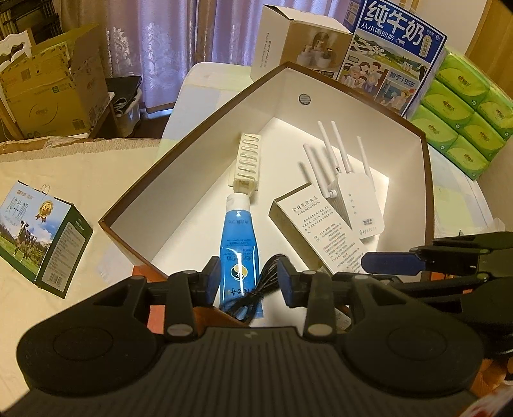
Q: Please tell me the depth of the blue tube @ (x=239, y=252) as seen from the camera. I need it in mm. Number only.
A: 250
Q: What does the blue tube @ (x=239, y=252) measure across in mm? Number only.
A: 40
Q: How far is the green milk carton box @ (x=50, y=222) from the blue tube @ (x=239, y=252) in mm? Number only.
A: 447
